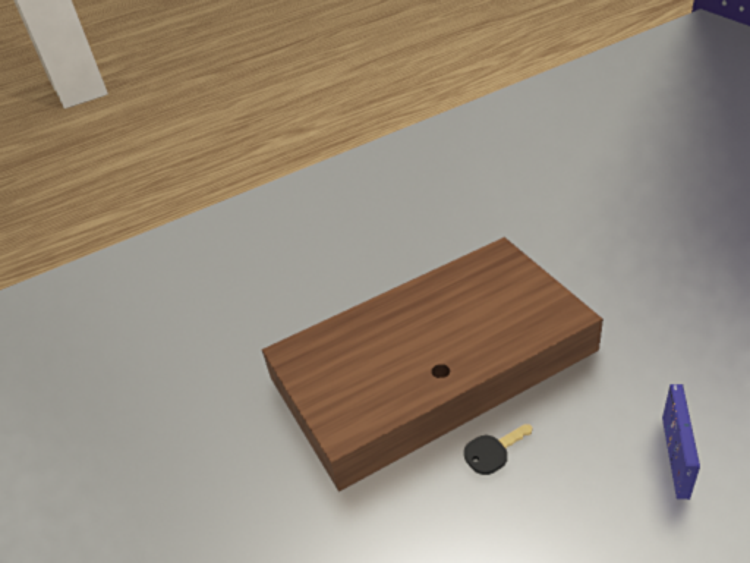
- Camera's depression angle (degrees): 41 deg
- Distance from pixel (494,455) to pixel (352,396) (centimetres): 9.2 centimetres
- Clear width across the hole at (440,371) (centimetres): 1.2 centimetres
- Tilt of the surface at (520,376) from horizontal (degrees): 90 deg
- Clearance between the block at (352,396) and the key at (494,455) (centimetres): 1.5 centimetres
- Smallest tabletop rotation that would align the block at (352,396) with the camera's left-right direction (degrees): 29 deg
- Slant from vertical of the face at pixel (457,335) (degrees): 90 deg
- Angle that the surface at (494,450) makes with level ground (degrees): 0 deg
